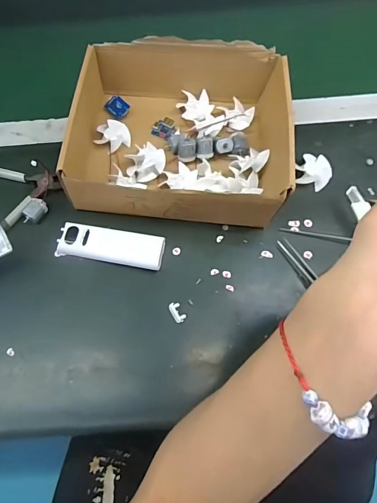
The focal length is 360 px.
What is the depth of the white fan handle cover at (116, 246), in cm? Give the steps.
Opposite edges: (57, 239), (162, 255)
True size ~ 10.6 cm
Apparent size = sqrt((162 - 57)**2 + (255 - 239)**2) = 106 px
Distance = focal length * true size / apparent size = 360 * 10.6 / 106 = 36.0 cm
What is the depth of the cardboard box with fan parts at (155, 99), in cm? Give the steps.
Opposite edges: (63, 136), (294, 135)
True size ~ 24.4 cm
Apparent size = sqrt((294 - 63)**2 + (136 - 135)**2) = 231 px
Distance = focal length * true size / apparent size = 360 * 24.4 / 231 = 38.0 cm
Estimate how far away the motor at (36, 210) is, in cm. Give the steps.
Opposite edges: (21, 211), (48, 211)
True size ~ 2.8 cm
Apparent size = 48 - 21 = 27 px
Distance = focal length * true size / apparent size = 360 * 2.8 / 27 = 37.3 cm
